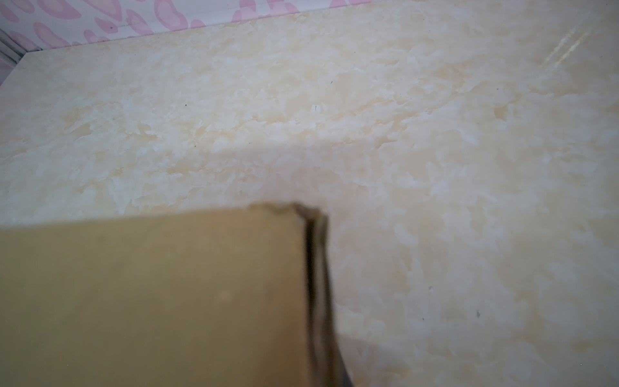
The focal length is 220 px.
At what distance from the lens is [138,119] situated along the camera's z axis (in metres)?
0.34

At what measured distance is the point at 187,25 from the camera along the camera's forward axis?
0.45 meters

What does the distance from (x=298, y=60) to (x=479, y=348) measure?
0.39 metres

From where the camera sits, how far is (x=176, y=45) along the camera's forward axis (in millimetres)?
402

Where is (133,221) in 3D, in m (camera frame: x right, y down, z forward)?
(-0.215, 0.031, 0.267)

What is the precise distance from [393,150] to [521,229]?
0.14 meters

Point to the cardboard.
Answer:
[314, 284]

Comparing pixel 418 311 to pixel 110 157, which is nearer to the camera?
pixel 418 311

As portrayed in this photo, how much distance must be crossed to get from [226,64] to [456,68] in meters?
0.34

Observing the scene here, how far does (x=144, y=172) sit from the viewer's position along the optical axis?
295 mm

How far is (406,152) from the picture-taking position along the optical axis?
0.25 metres

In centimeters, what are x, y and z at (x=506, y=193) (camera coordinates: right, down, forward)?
(20.1, -0.1, 21.9)

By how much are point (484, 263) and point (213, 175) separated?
304mm

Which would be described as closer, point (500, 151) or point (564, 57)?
point (500, 151)

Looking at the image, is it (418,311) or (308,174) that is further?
(308,174)

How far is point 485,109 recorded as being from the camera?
25.9 cm

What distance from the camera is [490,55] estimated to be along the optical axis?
29.0cm

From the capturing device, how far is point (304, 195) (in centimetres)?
24.8
